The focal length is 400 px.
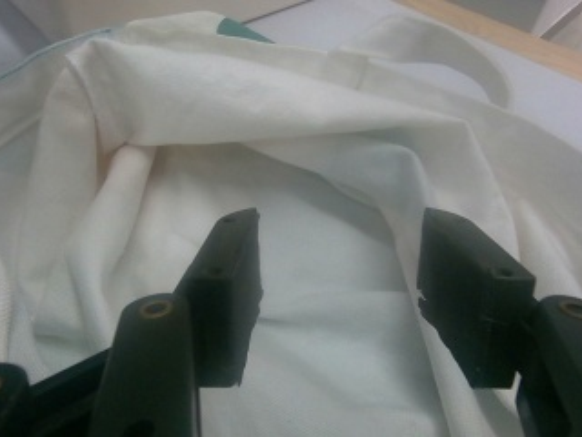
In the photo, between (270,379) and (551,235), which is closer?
(270,379)

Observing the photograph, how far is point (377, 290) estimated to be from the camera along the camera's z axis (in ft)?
0.61

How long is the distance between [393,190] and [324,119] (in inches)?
1.90

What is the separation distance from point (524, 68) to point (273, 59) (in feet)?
0.83

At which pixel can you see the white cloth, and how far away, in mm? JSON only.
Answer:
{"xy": [330, 274], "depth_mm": 195}

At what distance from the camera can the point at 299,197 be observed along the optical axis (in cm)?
22.5

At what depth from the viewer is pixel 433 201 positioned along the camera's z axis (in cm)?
18.0

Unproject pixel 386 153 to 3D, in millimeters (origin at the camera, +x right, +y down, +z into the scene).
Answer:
(46, -31, 187)

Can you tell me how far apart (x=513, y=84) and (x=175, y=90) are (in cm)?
27.9

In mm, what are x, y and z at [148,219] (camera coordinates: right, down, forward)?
(-70, 0, 198)

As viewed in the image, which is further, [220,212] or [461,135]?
[220,212]

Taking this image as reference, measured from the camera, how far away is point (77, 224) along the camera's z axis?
7.16 inches

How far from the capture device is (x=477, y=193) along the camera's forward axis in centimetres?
18.0

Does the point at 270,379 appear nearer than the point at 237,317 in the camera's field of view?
No

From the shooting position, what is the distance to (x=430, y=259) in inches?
3.53

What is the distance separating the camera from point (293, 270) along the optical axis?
0.644ft

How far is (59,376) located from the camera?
6.3cm

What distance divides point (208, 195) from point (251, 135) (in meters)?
0.05
